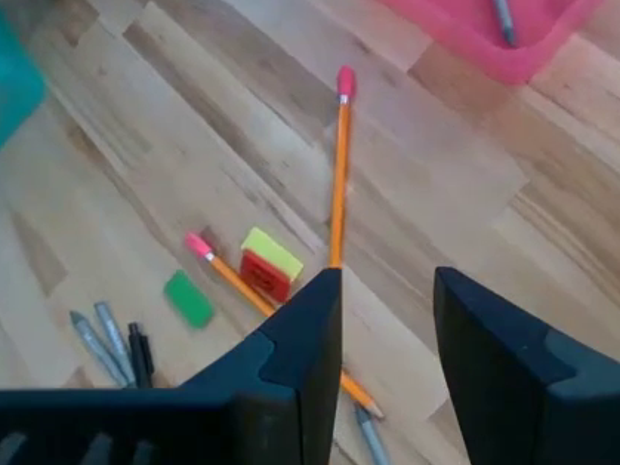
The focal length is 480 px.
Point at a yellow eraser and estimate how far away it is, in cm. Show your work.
Location: (271, 255)
Opposite edges: (245, 235), (301, 270)
Size in pixels = √((301 - 245)² + (270 - 235)²) = 66 px
True size ≈ 5.2 cm
Distance = focal length · true size / size in pixels = 480 · 5.2 / 66 = 37.8 cm
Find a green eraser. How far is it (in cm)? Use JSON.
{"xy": [187, 301], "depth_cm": 37.3}
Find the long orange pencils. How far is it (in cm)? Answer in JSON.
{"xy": [339, 174], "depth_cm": 35.0}
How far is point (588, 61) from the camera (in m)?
0.32
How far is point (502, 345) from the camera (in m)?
0.07
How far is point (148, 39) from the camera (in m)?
0.44
